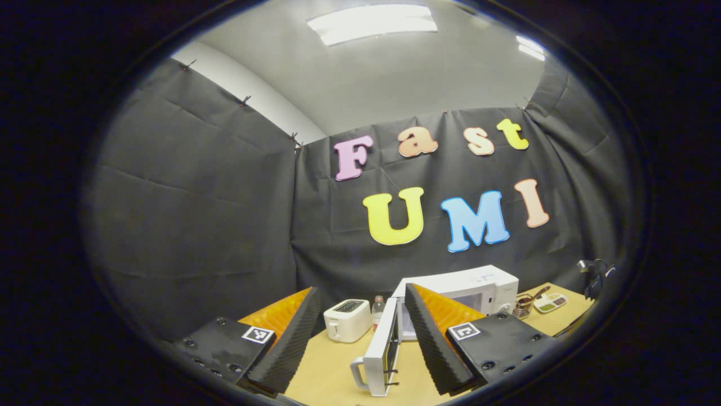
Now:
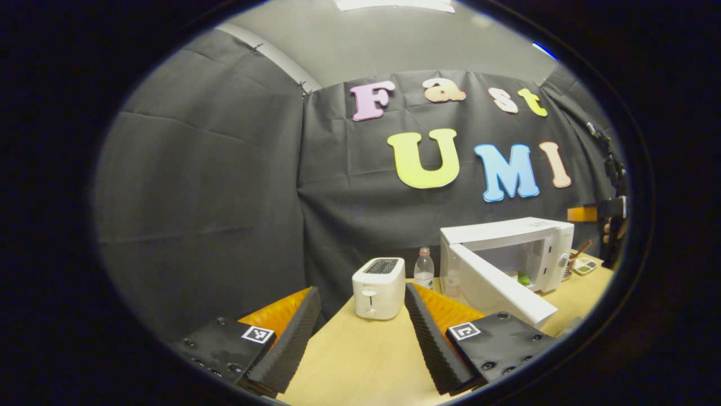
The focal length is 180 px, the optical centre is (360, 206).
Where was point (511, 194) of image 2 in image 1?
[477, 242]
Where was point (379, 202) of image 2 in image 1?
[355, 255]
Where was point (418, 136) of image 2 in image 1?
[389, 197]
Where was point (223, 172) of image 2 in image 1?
[231, 233]
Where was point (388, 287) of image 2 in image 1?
[347, 321]
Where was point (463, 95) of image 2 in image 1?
[435, 145]
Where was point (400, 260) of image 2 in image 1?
[365, 302]
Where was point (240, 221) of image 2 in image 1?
[245, 269]
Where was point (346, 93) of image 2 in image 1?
[330, 149]
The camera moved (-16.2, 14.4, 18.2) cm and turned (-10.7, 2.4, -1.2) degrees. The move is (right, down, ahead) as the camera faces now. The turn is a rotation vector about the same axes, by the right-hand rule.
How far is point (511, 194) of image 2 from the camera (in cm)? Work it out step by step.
In image 1: (477, 242)
Lens distortion: too large to triangulate
Estimated depth ≈ 64.1 cm
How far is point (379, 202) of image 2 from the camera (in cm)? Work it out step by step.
In image 1: (355, 255)
Lens distortion: too large to triangulate
Estimated depth ≈ 81.6 cm
